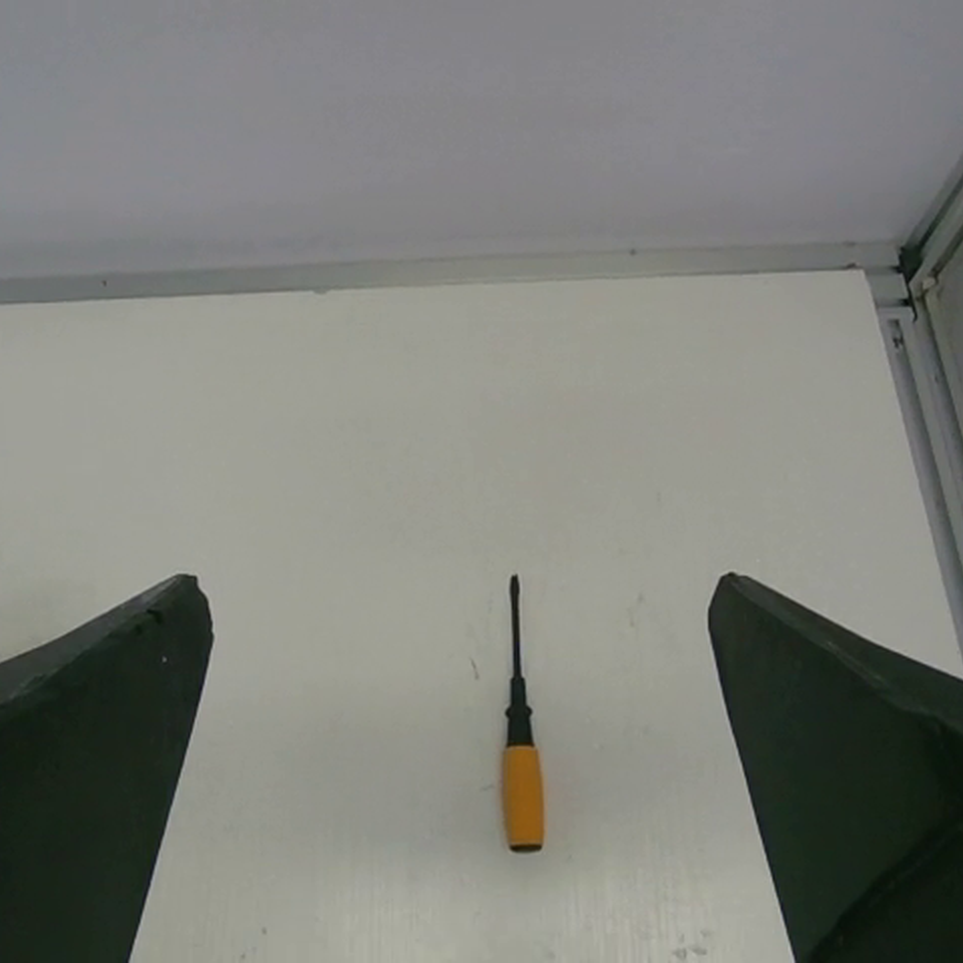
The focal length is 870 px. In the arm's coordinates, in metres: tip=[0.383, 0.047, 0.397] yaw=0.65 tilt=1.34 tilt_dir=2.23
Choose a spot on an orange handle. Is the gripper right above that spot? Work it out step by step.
Orange handle: pixel (522, 781)
Spot straight below the gripper: (500, 819)
Gap right in the picture ≈ 0.013 m
Gap up in the picture ≈ 0.018 m
Picture right, in the arm's axes = (cos(yaw), sin(yaw)) = (cos(0.65), sin(0.65)) = (0.796, 0.605)
Picture up, in the arm's axes = (-sin(yaw), cos(yaw)) = (-0.605, 0.796)
Move = gap right * picture right + gap up * picture up = 0.013 * (0.796, 0.605) + 0.018 * (-0.605, 0.796) = (-0.001, 0.022) m
Target = tip + move = (0.383, 0.047) + (-0.001, 0.022) = (0.382, 0.069) m
Distance to move = sqrt((-0.001)^2 + 0.022^2) = 0.022 m
Lined up (within 0.02 m)? 0.022 >= 0.02, so no
